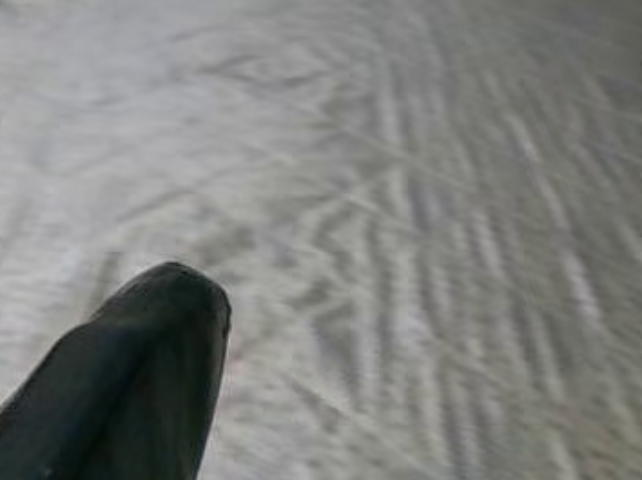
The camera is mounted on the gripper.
Of the spot at [570, 377] and the spot at [171, 64], the shallower in depth is the spot at [570, 377].
Of the spot at [370, 89] and the spot at [118, 178], the shallower in depth is the spot at [118, 178].
Of the spot at [289, 89] and the spot at [387, 11], the shallower in depth is the spot at [289, 89].
Straight-line distance, the spot at [171, 64] to the spot at [387, 11]: 32.4 cm.
